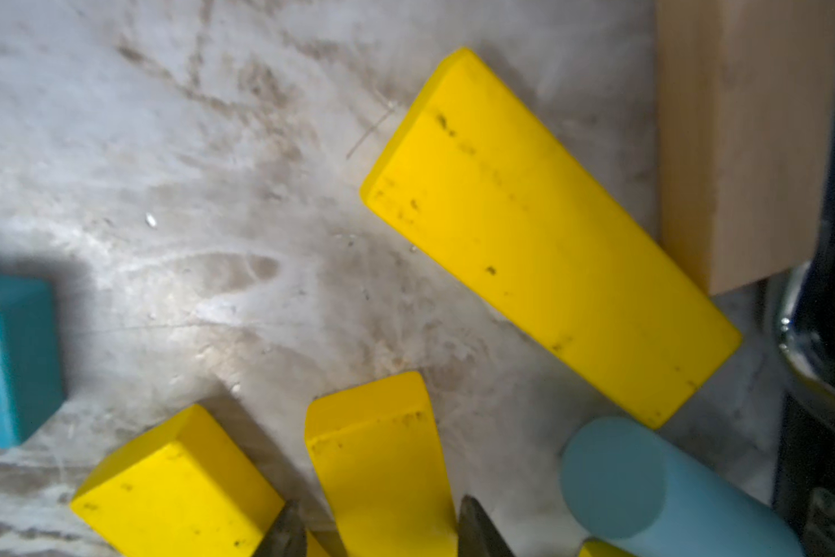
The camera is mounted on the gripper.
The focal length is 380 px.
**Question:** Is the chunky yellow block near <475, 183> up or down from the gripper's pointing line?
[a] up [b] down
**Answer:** a

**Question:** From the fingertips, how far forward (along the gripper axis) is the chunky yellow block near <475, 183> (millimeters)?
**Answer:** 9 millimeters

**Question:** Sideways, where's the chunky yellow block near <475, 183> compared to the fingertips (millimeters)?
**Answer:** Right: 16 millimeters

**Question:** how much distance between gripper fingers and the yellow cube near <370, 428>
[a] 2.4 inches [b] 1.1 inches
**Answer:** b

